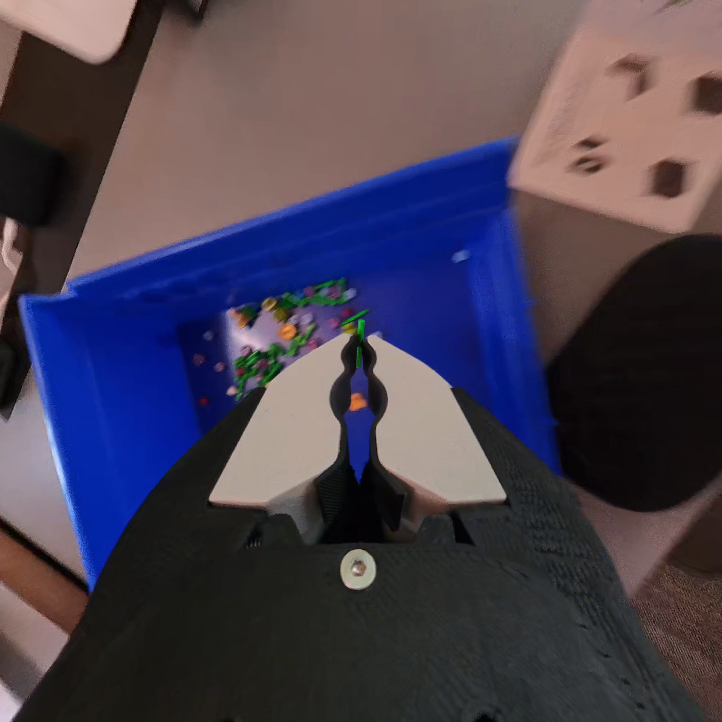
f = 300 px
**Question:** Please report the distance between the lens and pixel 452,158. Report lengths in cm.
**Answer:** Roughly 13.3cm.

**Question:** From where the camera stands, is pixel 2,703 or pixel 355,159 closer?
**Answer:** Pixel 355,159.

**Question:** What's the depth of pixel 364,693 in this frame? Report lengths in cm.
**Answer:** Roughly 3.8cm.

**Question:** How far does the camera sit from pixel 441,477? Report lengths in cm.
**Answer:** Roughly 6.8cm.

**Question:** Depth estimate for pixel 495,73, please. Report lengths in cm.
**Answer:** Roughly 21.6cm.

